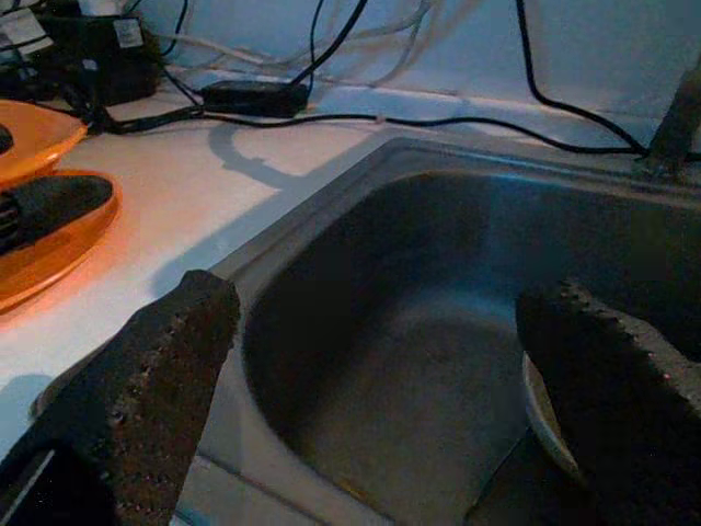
### Which is nearer in depth, the surface at (x=448, y=430) or the surface at (x=232, y=77)?
the surface at (x=448, y=430)

### Which is nearer in depth, the surface at (x=276, y=81) or the surface at (x=38, y=285)?
the surface at (x=38, y=285)

### Which is nearer in depth, the surface at (x=170, y=355) or the surface at (x=565, y=184)?
the surface at (x=170, y=355)

### How far off is the surface at (x=141, y=88) from whoever took this picture in inches?
around 26 inches

